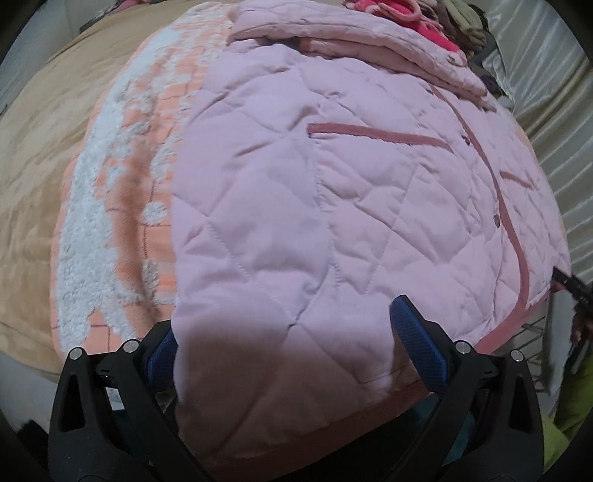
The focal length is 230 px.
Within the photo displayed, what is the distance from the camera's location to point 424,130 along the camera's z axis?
17.4cm

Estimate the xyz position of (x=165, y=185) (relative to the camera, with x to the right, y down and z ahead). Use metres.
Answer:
(-0.093, -0.036, 0.140)

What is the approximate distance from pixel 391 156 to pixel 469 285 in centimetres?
11.2

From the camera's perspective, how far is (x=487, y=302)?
134mm

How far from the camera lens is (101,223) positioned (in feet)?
0.346

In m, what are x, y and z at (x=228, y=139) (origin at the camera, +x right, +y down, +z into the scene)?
(-0.042, -0.060, 0.128)

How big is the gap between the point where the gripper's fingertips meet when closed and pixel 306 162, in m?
0.079

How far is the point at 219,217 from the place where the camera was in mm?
103

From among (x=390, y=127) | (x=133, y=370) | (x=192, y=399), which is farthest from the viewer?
(x=390, y=127)

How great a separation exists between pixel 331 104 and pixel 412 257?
132mm

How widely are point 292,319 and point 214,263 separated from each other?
0.139 ft

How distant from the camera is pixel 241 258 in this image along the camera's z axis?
0.327 ft

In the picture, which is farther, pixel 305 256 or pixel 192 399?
pixel 305 256

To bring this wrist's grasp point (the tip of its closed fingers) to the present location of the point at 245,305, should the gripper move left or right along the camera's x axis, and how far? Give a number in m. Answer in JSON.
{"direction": "left", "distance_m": 0.021}

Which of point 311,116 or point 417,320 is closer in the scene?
point 417,320

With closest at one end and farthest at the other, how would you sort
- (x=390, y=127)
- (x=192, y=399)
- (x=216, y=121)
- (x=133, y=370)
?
(x=133, y=370) < (x=192, y=399) < (x=216, y=121) < (x=390, y=127)

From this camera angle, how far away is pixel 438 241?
134mm

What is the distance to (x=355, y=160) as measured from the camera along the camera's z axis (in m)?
0.142

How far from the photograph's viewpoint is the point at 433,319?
116 mm

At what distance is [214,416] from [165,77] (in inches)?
12.50

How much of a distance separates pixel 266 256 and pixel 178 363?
0.206ft

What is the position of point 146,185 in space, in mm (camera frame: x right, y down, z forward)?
(-105, -35, 133)

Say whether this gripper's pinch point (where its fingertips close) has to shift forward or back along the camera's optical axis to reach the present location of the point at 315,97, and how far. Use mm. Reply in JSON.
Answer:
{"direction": "forward", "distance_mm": 31}

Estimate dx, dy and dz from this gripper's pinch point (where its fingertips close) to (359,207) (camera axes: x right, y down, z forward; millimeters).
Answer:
(38, -52, 1)

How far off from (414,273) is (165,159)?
0.191m

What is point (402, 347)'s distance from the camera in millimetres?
104
